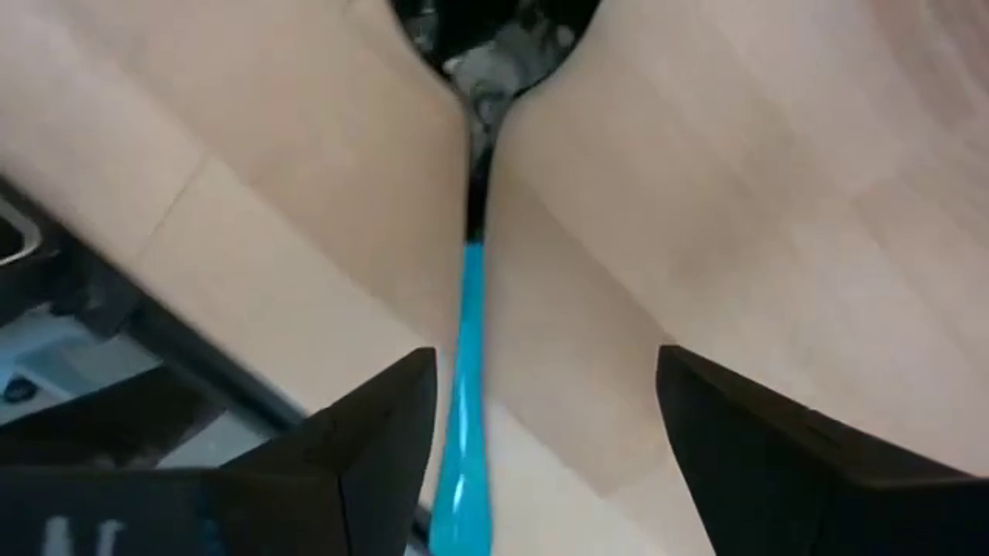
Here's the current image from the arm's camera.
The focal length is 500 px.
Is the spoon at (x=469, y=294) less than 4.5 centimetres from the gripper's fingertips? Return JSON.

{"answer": true}

